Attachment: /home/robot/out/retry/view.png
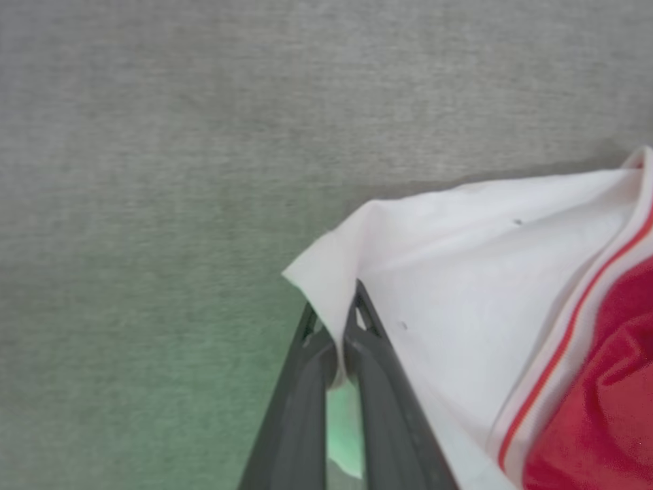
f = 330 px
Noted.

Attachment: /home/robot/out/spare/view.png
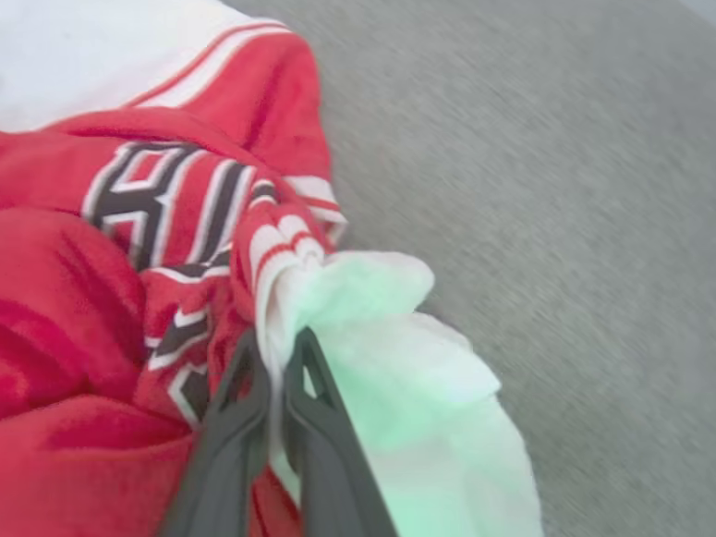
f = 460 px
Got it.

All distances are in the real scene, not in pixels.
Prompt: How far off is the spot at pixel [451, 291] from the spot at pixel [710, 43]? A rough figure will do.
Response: 21 centimetres

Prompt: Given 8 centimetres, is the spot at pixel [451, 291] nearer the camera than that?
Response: nope

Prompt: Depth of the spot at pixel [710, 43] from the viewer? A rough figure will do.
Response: 26 centimetres

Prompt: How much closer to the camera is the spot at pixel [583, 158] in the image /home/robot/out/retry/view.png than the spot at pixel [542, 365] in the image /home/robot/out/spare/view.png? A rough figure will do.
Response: 5 centimetres

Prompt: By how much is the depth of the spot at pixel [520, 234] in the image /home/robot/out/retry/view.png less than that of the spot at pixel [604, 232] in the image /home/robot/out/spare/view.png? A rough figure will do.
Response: 8 centimetres

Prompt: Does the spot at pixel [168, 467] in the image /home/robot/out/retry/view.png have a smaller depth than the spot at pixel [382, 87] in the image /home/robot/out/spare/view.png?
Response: yep

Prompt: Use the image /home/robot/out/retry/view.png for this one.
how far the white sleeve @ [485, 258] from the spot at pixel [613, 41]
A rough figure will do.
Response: 11 centimetres

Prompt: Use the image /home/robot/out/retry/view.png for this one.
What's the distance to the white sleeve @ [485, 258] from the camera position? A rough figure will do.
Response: 11 centimetres

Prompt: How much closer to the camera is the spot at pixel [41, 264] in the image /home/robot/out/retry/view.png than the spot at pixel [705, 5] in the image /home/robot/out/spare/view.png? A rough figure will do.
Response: 16 centimetres

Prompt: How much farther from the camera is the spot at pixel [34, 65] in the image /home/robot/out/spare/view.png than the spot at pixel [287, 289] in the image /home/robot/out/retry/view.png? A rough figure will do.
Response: 6 centimetres

